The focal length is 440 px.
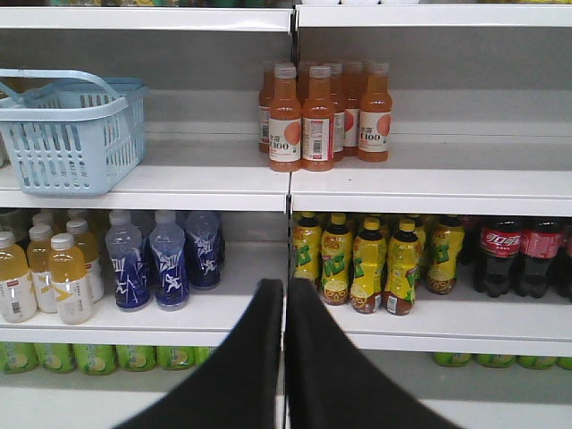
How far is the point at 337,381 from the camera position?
2.81 inches

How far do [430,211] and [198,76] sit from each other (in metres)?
0.621

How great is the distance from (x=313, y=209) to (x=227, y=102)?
42.8cm

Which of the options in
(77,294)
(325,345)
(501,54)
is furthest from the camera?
(501,54)

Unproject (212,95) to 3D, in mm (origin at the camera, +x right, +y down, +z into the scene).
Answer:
(-175, -255, 1063)

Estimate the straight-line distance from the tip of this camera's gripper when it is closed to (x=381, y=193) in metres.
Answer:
0.677

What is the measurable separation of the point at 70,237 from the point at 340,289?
0.557 meters

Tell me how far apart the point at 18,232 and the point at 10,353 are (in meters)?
0.375

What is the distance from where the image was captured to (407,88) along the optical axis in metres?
1.048

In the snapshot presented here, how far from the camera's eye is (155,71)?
3.438ft

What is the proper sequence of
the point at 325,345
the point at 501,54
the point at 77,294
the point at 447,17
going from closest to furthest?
the point at 325,345 < the point at 447,17 < the point at 77,294 < the point at 501,54

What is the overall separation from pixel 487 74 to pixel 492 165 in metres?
0.253

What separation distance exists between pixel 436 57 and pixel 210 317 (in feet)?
2.521

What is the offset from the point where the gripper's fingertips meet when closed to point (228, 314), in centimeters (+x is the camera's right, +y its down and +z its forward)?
(-12.1, 21.1, 82.3)

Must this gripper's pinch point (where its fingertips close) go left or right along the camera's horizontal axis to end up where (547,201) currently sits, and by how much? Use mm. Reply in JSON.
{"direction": "right", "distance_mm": 446}

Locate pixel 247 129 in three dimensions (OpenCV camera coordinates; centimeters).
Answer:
(-9.3, -17.7, 108.7)

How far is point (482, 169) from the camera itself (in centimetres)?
89.1

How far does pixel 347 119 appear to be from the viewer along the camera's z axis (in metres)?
0.935

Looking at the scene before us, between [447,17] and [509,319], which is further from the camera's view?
[509,319]

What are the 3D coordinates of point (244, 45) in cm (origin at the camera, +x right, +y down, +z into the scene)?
(-9.3, -36.0, 102.0)

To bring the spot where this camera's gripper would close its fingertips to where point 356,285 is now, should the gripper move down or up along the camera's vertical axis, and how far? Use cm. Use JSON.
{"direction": "down", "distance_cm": 14.7}

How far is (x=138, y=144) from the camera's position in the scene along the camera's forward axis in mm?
894

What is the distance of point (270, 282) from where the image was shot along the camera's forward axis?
0.378 ft

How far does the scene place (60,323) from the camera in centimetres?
91.0

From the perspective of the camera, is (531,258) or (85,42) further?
(85,42)

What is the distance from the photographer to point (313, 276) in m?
0.978

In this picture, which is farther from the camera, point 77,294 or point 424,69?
point 424,69
